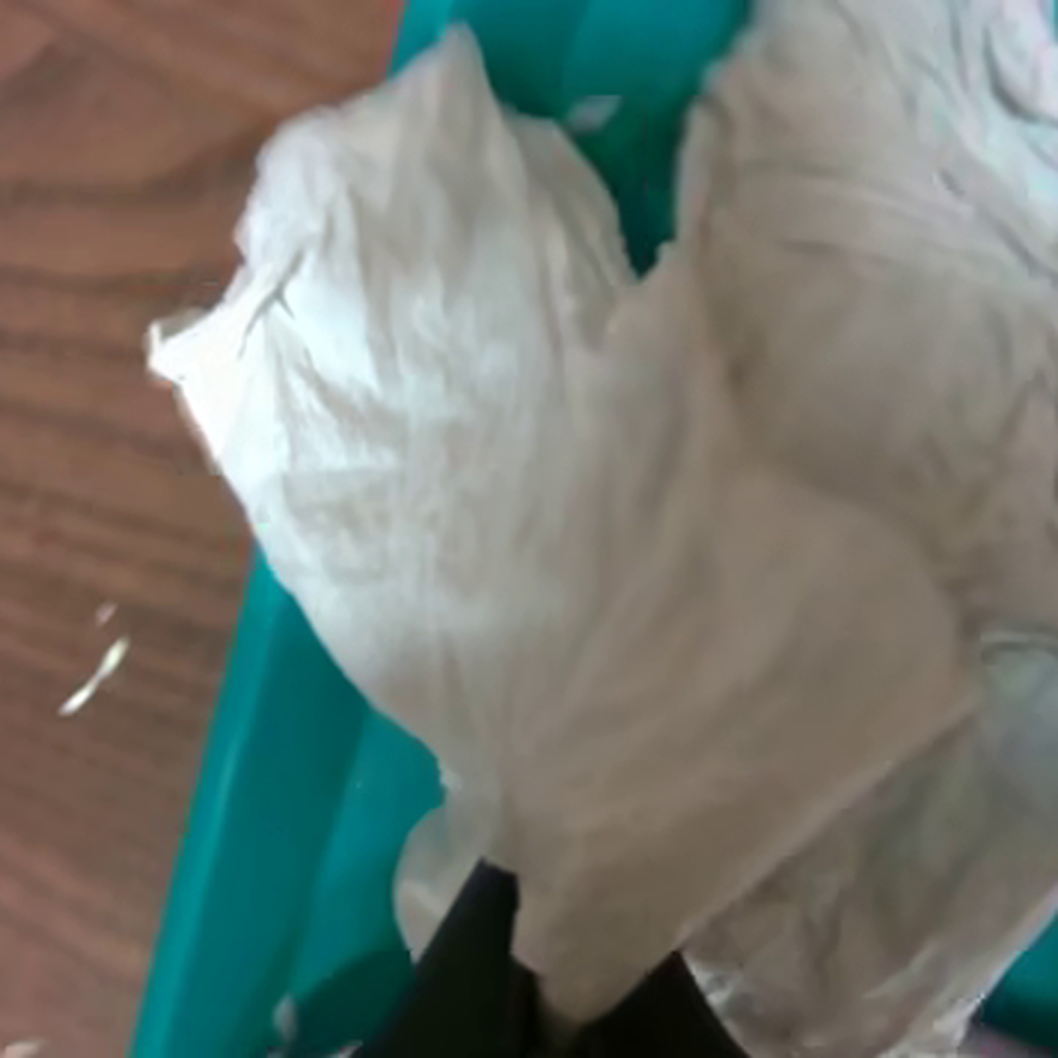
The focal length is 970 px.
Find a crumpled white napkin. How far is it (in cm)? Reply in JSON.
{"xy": [792, 563], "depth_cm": 10.3}
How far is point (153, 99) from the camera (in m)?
0.126
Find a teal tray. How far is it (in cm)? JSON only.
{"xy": [242, 863], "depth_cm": 13.6}
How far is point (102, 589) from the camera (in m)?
0.144
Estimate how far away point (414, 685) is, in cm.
10.9
